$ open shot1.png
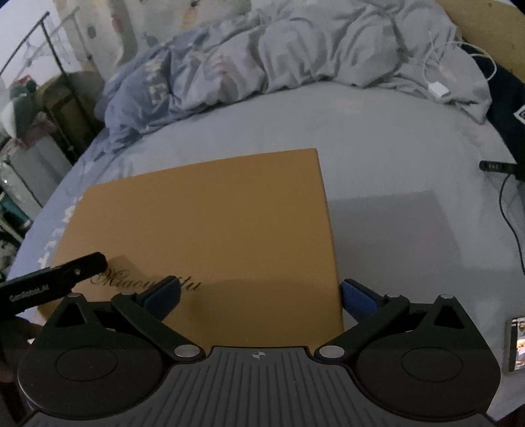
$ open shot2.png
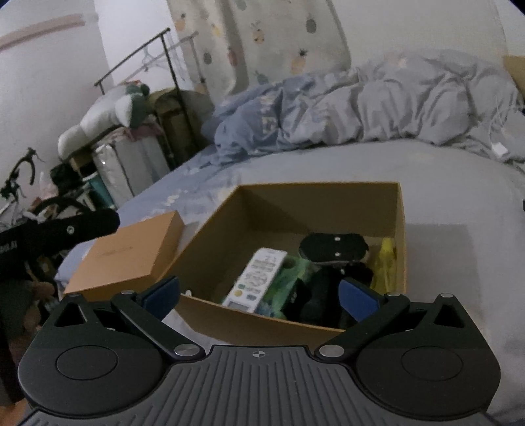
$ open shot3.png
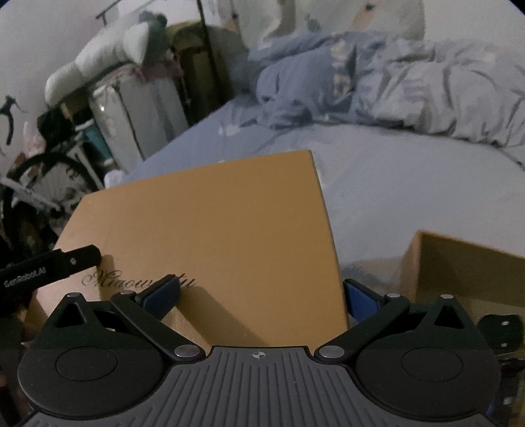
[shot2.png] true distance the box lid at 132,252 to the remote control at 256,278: 35.0 cm
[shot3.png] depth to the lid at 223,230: 15.9 cm
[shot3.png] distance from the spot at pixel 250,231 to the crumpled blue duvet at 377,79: 79.8 cm
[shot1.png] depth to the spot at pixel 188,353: 5.6 cm
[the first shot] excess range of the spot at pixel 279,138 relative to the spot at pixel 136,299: 44.5 cm
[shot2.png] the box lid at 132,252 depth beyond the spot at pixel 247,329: 25.9 cm
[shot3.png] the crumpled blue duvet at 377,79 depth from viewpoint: 65.7 cm
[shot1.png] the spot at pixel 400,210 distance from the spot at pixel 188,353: 36.4 cm
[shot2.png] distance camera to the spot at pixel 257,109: 102.5 cm
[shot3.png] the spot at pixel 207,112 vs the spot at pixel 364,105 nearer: The spot at pixel 364,105
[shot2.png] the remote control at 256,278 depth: 32.3 cm
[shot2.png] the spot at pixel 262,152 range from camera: 100.4 cm
